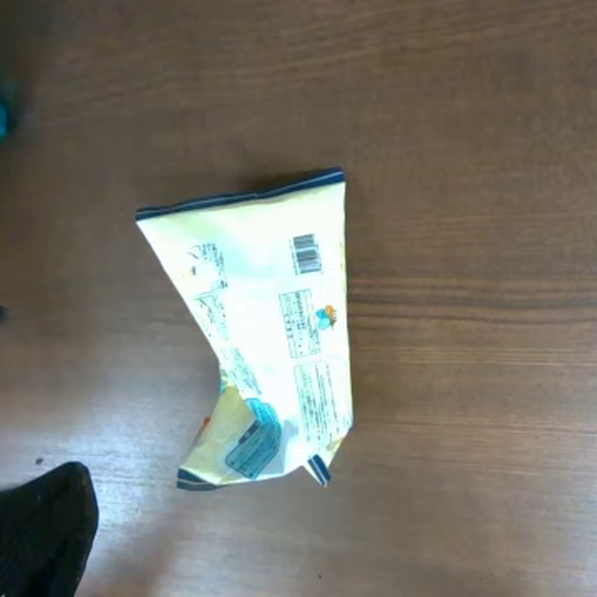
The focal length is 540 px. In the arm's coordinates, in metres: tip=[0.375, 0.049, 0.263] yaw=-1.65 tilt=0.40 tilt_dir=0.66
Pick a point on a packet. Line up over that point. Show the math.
Packet: pixel (246, 246)
Where the gripper would land: (468, 294)
Offset right in the image ~ -0.139 m
Offset up in the image ~ 0.031 m
Image right, in the arm's axes = (cos(yaw), sin(yaw)) = (cos(-1.65), sin(-1.65)) = (-0.079, -0.997)
Image up, in the arm's axes = (-sin(yaw), cos(yaw)) = (0.997, -0.079)
Move = offset right * image right + offset up * image up = -0.139 * (-0.079, -0.997) + 0.031 * (0.997, -0.079) = (0.042, 0.136) m
Target = tip + move = (0.375, 0.049) + (0.042, 0.136) = (0.417, 0.185) m
Length of the move = sqrt(0.042**2 + 0.136**2) = 0.142 m
Lined up already (within 0.02 m)? 0.142 >= 0.02, so no
